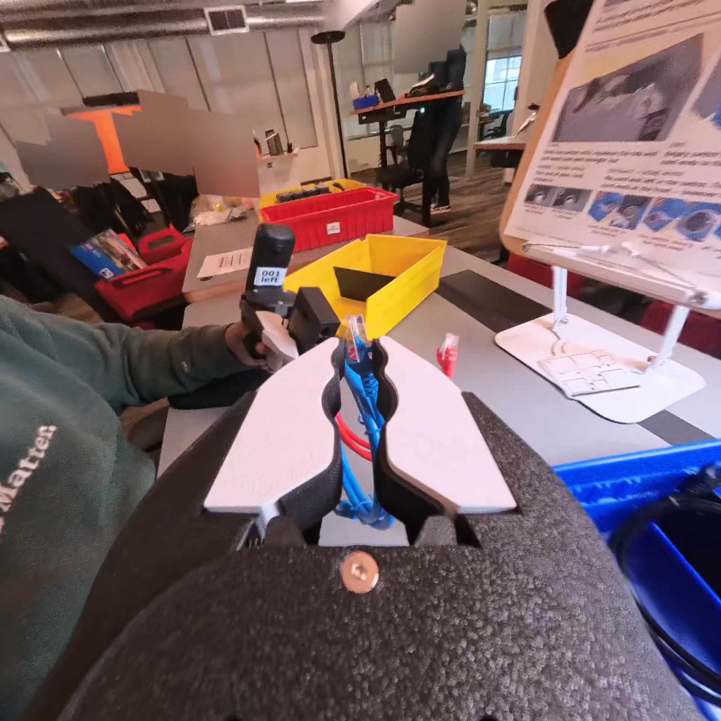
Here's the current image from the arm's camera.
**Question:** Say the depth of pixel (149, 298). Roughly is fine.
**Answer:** 41 inches

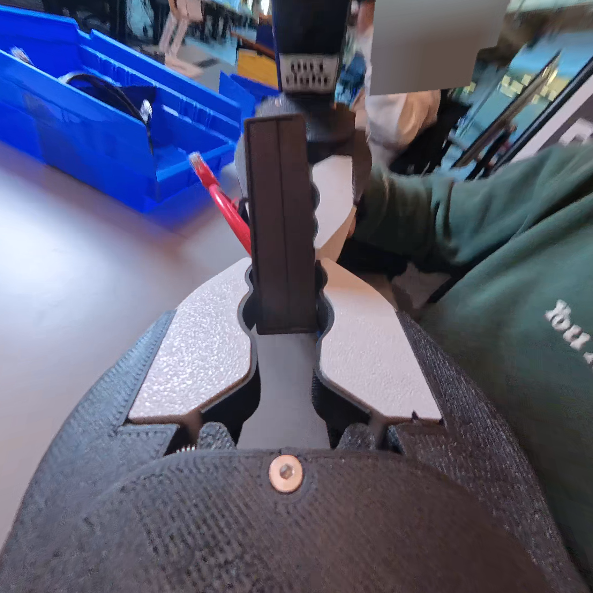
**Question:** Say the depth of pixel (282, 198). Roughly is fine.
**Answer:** 4 inches

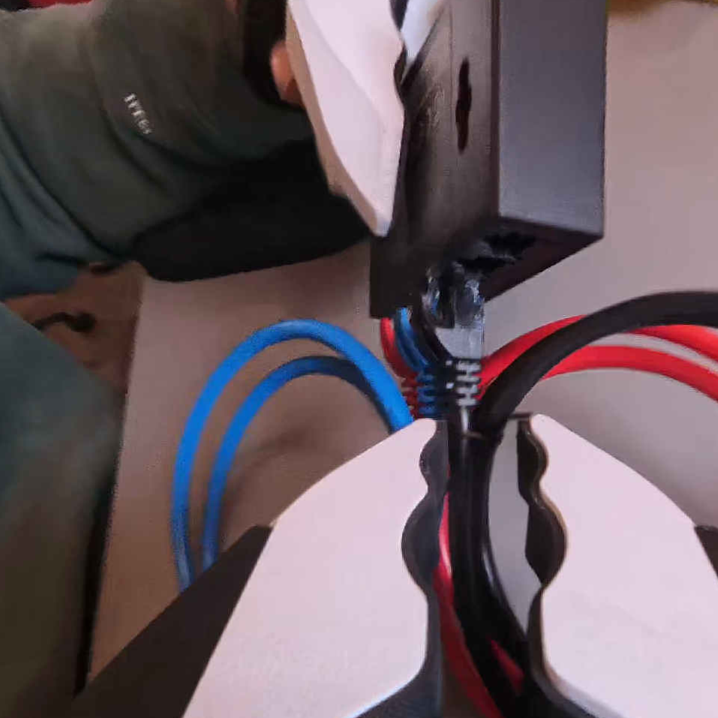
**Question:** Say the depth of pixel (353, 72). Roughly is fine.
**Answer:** 6 inches

